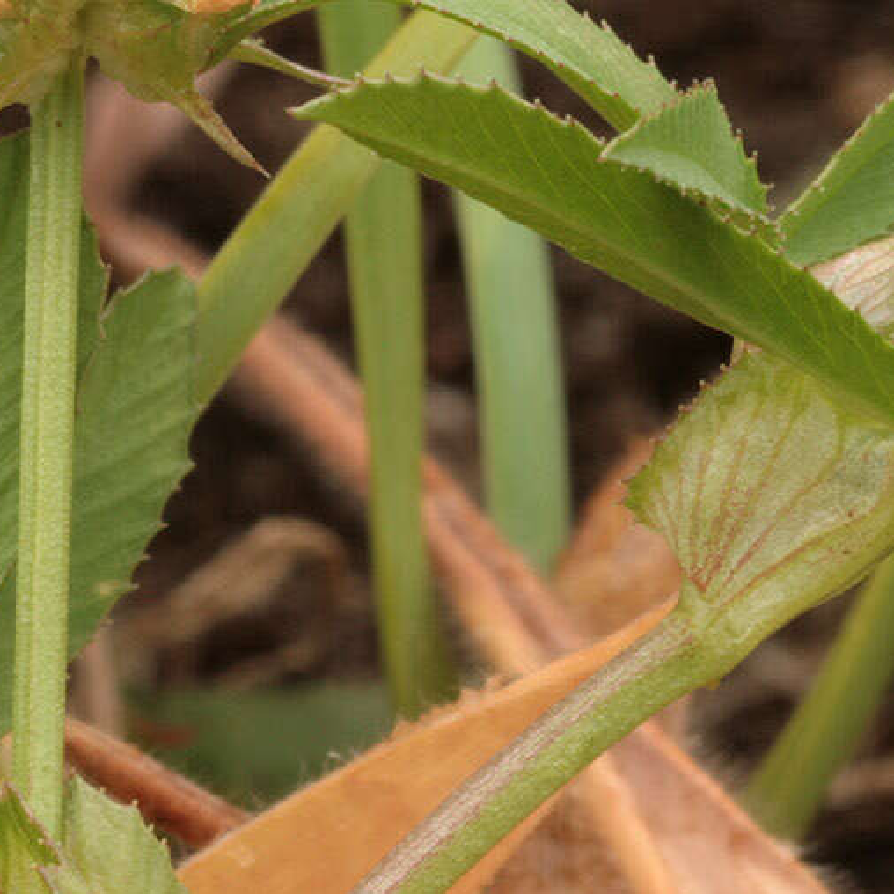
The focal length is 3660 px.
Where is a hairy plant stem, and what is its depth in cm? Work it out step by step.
Location: (50, 446)
Edges: (43, 831), (73, 67)
Size in the image = sqrt((73 - 43)**2 + (831 - 67)**2) = 765 px
Physical size ~ 1.4 cm
Distance from the camera = focal length * physical size / size in the image = 3660 * 1.4 / 765 = 6.7 cm
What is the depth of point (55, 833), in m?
0.06
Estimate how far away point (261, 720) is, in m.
0.11
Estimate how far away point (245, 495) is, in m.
0.12
